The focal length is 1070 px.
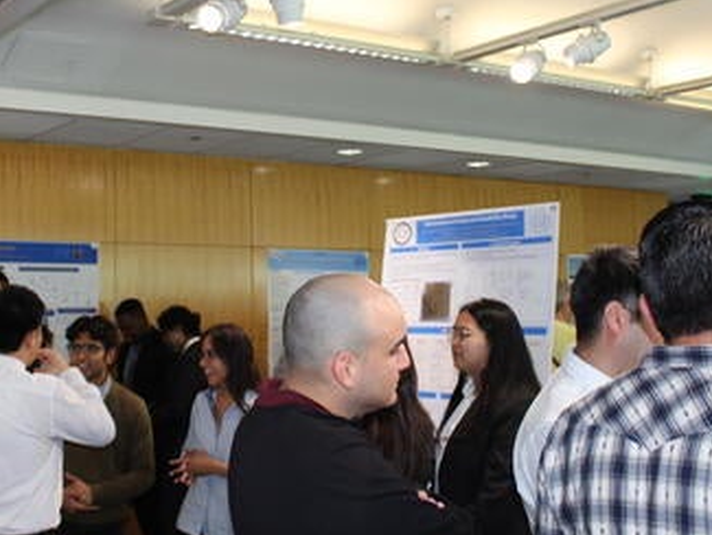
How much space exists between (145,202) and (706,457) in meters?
7.03

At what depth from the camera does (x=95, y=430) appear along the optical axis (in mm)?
3587

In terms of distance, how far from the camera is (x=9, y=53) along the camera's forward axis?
19.9 ft

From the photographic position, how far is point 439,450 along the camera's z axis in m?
3.99

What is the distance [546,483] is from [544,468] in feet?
0.08

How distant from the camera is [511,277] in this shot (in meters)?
4.66

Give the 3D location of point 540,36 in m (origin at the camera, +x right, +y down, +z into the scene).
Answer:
(1.02, -1.28, 5.94)

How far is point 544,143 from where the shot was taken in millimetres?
9199

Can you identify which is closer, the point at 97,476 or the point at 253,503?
the point at 253,503

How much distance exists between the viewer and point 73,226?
785cm

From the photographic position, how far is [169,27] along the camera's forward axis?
5.90m

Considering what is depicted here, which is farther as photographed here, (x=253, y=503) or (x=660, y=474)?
(x=253, y=503)

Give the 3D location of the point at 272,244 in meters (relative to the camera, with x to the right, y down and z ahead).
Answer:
(-0.70, -0.19, 9.00)

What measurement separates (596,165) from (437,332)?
5.18 metres

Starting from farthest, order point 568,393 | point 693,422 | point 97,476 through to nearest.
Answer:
point 97,476
point 568,393
point 693,422

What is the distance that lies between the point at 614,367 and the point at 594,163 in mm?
7218

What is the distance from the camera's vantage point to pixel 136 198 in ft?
26.9

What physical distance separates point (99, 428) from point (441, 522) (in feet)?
6.29

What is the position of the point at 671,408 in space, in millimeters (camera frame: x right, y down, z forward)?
(471, 210, 1647)

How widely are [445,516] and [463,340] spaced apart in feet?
5.81

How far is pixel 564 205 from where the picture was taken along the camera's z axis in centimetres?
1107

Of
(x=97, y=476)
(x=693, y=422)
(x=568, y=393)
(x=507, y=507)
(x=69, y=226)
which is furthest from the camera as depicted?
(x=69, y=226)

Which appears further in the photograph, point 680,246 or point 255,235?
point 255,235
